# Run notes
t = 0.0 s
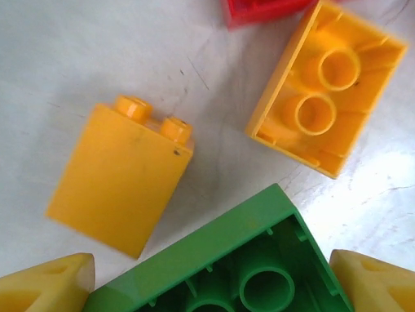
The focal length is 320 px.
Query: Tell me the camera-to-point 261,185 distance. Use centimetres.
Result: 12.8
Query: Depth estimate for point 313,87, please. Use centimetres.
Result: 10.9
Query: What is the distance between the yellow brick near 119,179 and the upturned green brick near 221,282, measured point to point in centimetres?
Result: 4.1
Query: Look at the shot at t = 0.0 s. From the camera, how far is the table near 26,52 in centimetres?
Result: 11.9
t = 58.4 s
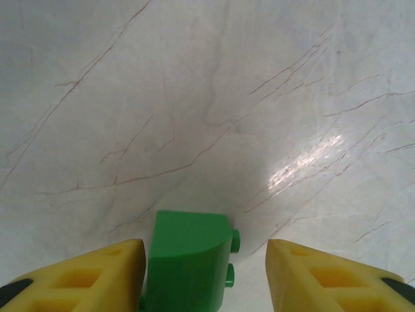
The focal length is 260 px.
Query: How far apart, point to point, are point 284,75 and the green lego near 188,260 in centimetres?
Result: 7.4
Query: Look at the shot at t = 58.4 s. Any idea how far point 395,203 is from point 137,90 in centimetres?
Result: 12.2
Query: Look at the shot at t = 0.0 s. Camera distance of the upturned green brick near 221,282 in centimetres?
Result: 8.3
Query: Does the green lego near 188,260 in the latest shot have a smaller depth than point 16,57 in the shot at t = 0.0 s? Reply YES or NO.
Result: YES
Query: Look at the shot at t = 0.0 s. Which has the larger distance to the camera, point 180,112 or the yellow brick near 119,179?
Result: point 180,112
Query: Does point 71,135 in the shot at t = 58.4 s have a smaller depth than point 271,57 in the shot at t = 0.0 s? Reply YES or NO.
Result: YES
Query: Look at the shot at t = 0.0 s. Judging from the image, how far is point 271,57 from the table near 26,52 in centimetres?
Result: 9.3
